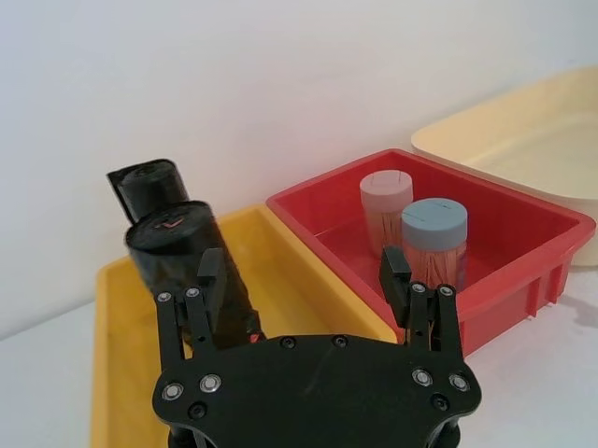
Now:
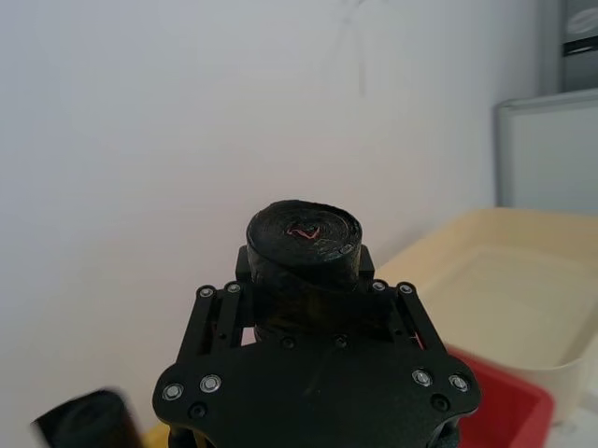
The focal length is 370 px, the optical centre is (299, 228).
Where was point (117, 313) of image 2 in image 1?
[181, 126]
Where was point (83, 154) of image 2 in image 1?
out of view
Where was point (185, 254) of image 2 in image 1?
[243, 79]
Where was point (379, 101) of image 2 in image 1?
out of view
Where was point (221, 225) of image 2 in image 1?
[280, 53]
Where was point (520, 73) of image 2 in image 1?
out of view
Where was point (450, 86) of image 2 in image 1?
out of view
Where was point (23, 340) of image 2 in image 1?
[106, 136]
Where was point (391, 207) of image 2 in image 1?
[473, 62]
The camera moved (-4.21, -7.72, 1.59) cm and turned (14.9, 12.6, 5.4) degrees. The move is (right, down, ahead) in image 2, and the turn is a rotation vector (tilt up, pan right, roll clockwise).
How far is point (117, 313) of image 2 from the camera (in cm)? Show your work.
In image 1: (181, 126)
Lens distortion: small
Corrected for the turn = (181, 126) rotated by (-14.9, -12.6, -5.4) degrees = (83, 236)
Disparity in y = 236 - 313 = -77 px
Pixels from centre = 236 - 228 = 8 px
Depth = (focal length × move down - pixels from centre × move ahead) / disparity = (370 × (-7.72) - 8 × 1.59) / (-77) = (-2856.4 - 12.72) / (-77) = -2869.12 / (-77) = 37.3 cm
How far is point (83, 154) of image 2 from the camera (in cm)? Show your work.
In image 1: out of view, so can't triangulate
Depth ≈ 33.1 cm
